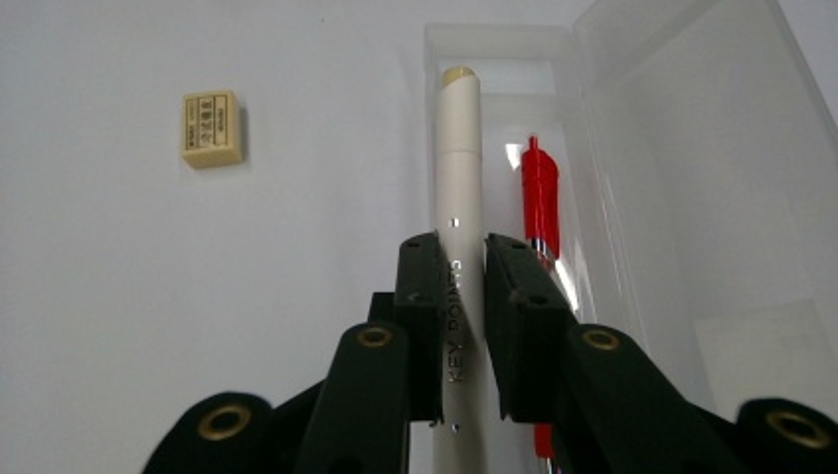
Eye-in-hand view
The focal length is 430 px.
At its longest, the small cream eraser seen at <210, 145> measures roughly 3.4 cm.
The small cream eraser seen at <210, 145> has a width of 2.4 cm.
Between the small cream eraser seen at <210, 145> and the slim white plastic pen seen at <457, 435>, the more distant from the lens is the small cream eraser.
